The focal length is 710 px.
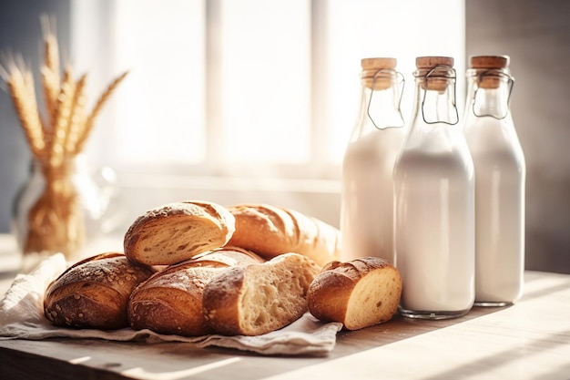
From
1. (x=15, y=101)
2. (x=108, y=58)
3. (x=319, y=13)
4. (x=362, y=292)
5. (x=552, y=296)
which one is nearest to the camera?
(x=362, y=292)

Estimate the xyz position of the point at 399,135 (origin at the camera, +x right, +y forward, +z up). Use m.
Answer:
(0.17, 1.08, 0.08)

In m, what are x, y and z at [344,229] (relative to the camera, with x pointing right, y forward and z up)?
(0.09, 1.12, -0.06)

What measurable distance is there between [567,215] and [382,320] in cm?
70

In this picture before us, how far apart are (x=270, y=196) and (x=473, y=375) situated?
4.94 ft

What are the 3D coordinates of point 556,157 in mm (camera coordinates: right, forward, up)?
(572, 1501, 69)

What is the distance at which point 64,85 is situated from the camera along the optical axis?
160 centimetres

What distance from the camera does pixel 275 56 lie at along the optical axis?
2395mm

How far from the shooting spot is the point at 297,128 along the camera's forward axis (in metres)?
2.38

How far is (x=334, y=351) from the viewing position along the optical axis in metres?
0.84

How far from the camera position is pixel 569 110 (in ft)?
4.83

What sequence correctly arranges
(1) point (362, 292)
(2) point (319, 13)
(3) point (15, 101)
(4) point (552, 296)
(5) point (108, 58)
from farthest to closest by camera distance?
(5) point (108, 58) > (2) point (319, 13) > (3) point (15, 101) > (4) point (552, 296) > (1) point (362, 292)

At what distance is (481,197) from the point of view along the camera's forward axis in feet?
3.50

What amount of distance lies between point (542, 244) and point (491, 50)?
44cm

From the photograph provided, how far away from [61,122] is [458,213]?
98cm

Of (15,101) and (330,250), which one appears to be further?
(15,101)

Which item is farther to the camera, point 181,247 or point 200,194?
point 200,194

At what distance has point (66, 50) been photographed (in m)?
2.68

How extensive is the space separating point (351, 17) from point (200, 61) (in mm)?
668

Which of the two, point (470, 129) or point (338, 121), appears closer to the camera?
point (470, 129)

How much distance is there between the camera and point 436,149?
981 millimetres

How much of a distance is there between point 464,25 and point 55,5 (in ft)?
5.45

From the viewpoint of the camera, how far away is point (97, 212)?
1686 mm
